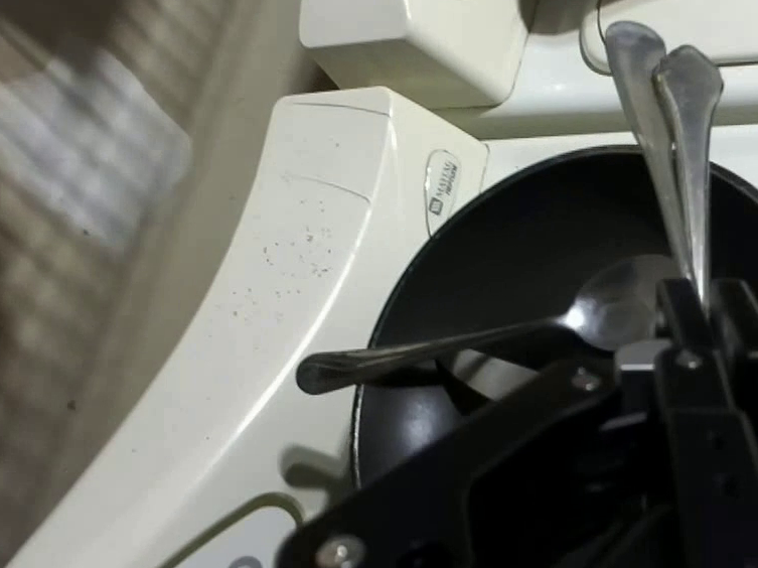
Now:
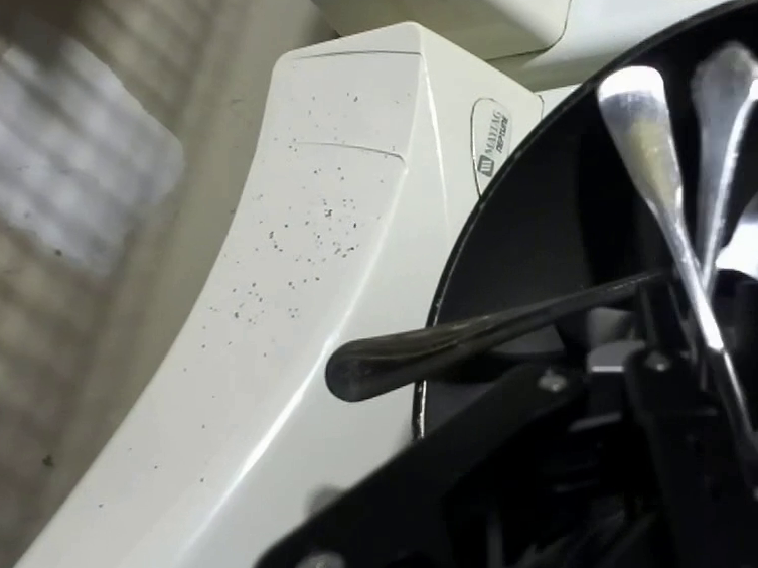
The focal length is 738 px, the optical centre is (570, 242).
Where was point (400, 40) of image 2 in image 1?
[374, 101]
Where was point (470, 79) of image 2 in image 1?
[428, 134]
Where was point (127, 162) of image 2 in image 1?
[144, 155]
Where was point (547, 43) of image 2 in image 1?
[496, 101]
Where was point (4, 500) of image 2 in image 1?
[36, 433]
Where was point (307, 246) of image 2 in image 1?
[291, 264]
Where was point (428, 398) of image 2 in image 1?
[364, 398]
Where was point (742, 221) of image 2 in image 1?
[579, 297]
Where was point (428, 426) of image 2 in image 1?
[362, 417]
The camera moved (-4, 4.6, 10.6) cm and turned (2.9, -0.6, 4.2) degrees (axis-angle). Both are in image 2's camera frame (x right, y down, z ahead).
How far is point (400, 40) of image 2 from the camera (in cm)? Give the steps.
Match in image 1: (374, 101)
Lens distortion: small
With the camera's turn undone = (374, 101) rotated by (-2.9, 0.6, -4.2) degrees = (375, 154)
Shift in y = 154 - 40 = 114 px
Pixels from centre = 154 - 242 = -88 px
Depth = (focal length * move down - pixels from centre * move ahead) / shift = (738 * 4.6 - (-88) * 10.6) / 114 = (3394.8 - (-932.8)) / 114 = 4327.6 / 114 = 38.0 cm
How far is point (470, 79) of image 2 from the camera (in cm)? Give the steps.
Match in image 1: (428, 134)
Lens distortion: small
With the camera's turn undone = (428, 134) rotated by (-2.9, 0.6, -4.2) degrees = (431, 182)
Shift in y = 182 - 79 = 103 px
Pixels from centre = 182 - 242 = -60 px
Depth = (focal length * move down - pixels from centre * move ahead) / shift = (738 * 4.6 - (-60) * 10.6) / 103 = (3394.8 - (-636)) / 103 = 4030.8 / 103 = 39.1 cm
